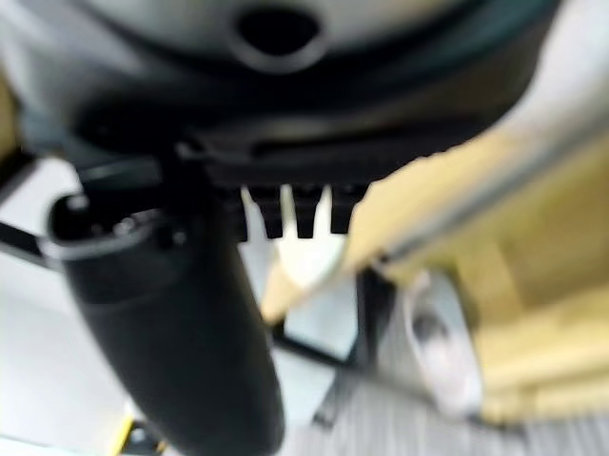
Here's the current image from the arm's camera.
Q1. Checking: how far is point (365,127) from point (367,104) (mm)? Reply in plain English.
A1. Taking depth into account, point (365,127) and point (367,104) are 5 mm apart.

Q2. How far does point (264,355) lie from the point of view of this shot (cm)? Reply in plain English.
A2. In this image, the depth of point (264,355) is roughly 8.1 cm.

